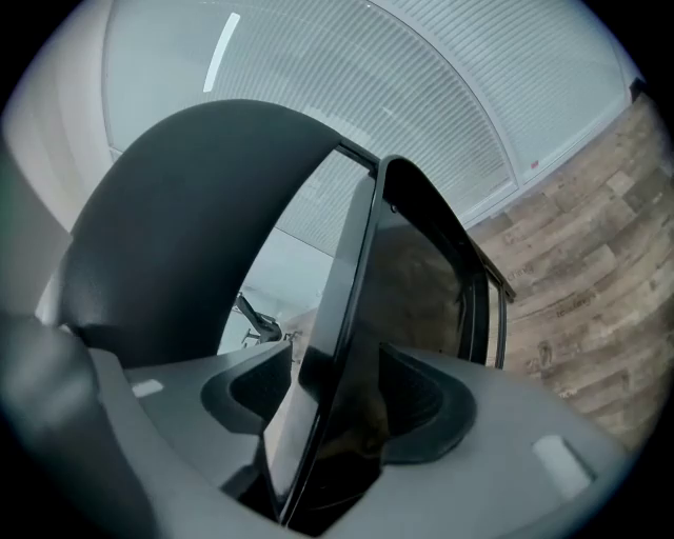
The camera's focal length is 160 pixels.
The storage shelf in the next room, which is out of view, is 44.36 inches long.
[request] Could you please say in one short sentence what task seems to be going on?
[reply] The gripper seems to be grasping or handling a dark, glossy-edged object.
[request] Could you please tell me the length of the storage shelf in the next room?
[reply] 44.36 inches
[request] Which one's nearer, the point at (x=324, y=213) or the point at (x=252, y=236)?
[reply] the point at (x=252, y=236)
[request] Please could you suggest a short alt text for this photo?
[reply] Fisheye wrist view of gripper jaws at a black panel
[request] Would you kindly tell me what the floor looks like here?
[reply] Brown wood-look planks
[request] The spot located at (x=190, y=232) or the point at (x=419, y=161): which one is farther away from the camera?
[reply] the point at (x=419, y=161)
